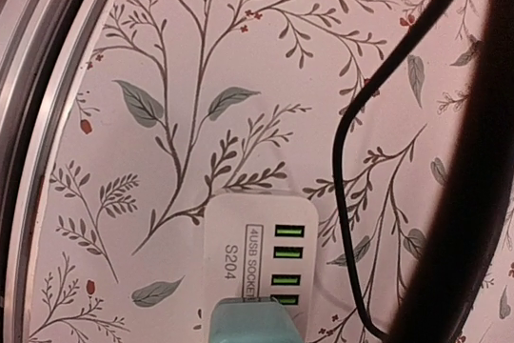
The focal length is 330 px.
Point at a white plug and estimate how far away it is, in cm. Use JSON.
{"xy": [260, 235], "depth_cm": 13.5}
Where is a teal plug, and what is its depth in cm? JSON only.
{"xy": [251, 332], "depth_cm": 8.1}
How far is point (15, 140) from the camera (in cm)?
16.3
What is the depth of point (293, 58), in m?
0.162
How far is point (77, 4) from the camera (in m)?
0.162
